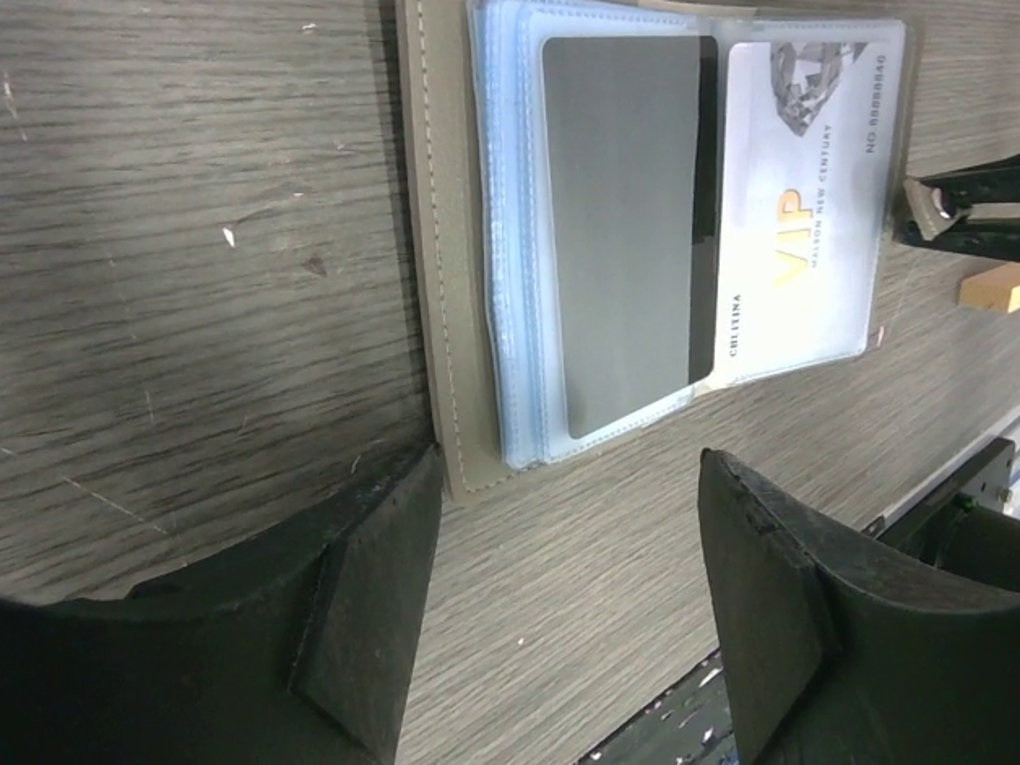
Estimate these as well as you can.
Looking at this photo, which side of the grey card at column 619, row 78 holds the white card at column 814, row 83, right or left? Right
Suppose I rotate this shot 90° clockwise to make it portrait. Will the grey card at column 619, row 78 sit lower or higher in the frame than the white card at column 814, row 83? Higher
